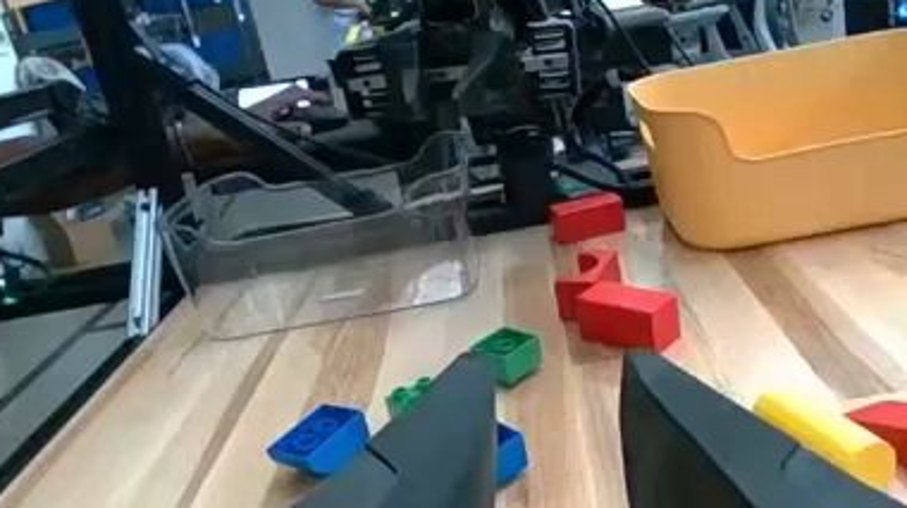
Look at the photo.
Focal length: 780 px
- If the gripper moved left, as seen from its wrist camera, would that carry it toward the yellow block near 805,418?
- No
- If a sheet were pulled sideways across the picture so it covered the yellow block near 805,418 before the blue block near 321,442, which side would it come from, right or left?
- Right
